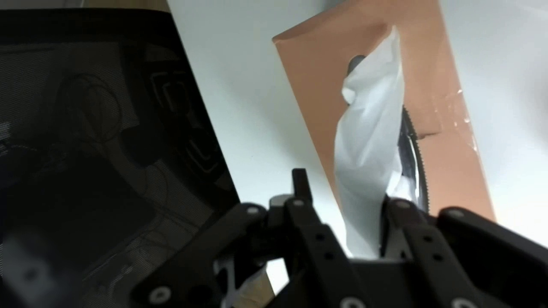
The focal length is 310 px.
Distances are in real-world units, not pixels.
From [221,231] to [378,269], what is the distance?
0.167 feet

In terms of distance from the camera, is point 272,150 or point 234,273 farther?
point 272,150

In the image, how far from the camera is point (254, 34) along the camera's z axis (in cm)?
38.5

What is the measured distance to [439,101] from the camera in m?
0.216

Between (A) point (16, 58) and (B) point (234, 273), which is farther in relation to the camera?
(A) point (16, 58)

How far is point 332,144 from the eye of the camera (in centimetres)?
26.3

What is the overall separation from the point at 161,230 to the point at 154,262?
69mm

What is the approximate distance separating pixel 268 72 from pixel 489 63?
234 mm

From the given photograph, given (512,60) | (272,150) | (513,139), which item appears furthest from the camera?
(272,150)

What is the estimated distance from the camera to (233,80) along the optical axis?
42.3cm

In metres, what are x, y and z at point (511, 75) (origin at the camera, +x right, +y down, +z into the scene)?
(0.220, -0.075, 0.294)

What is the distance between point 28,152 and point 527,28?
0.646 m

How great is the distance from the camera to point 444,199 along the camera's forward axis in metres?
0.240

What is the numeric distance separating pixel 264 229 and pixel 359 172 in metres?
0.054

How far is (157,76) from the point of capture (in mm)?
585

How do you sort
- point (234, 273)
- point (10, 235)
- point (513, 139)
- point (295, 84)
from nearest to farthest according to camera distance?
point (234, 273)
point (295, 84)
point (513, 139)
point (10, 235)

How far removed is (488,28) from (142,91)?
1.704 feet

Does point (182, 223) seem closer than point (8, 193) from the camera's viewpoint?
No

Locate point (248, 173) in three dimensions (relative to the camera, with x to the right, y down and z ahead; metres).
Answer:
(-0.041, 0.026, 0.472)

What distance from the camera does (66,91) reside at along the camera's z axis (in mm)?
503

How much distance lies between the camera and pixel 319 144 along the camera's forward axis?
26.5cm

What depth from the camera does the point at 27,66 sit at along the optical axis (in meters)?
0.462

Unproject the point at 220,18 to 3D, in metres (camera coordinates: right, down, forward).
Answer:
(-0.070, -0.173, 0.397)
